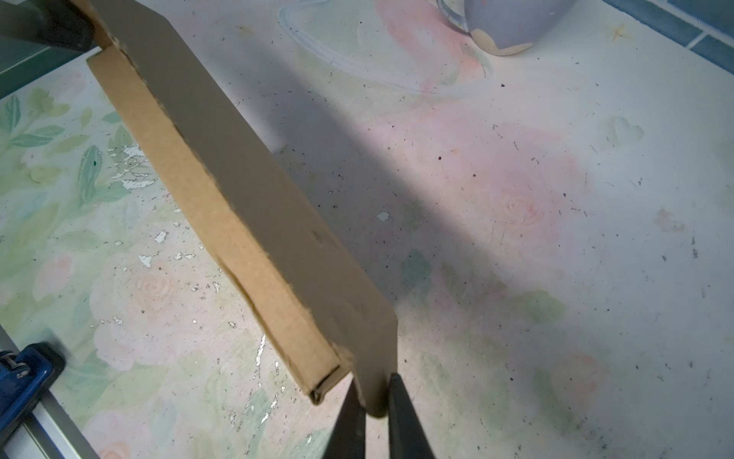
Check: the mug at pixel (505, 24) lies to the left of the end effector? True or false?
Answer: False.
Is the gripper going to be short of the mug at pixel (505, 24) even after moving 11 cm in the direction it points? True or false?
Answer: True.
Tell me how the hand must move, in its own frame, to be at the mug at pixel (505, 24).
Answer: 13.9 cm to the right, 15.2 cm up, 26.6 cm forward.
